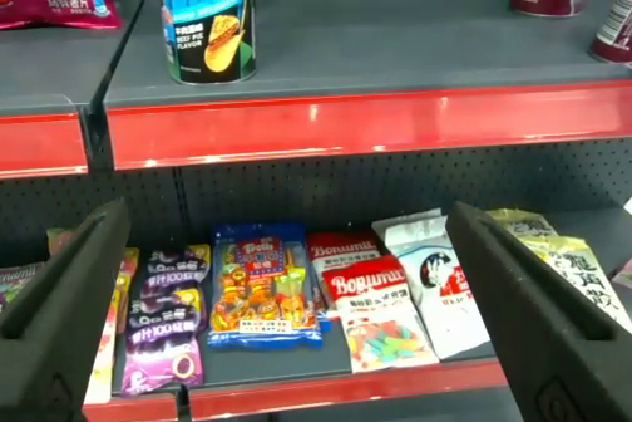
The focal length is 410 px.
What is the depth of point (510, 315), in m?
0.097
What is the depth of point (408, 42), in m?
0.352
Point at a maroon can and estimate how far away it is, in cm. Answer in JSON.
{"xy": [627, 43], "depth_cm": 30.6}
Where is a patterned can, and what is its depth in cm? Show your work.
Pixel: (208, 25)
Edges: (166, 42), (253, 42)
Span in the image = 253 − 166 = 87 px
Real span ≈ 6.1 cm
Distance from the camera = focal length × real span / span in the image = 410 × 6.1 / 87 = 28.7 cm
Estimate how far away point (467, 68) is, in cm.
30.1
